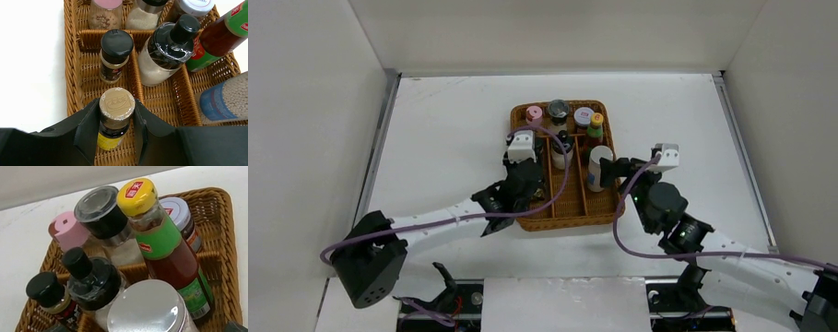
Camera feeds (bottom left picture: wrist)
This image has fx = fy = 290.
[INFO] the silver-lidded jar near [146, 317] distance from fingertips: 6 cm.
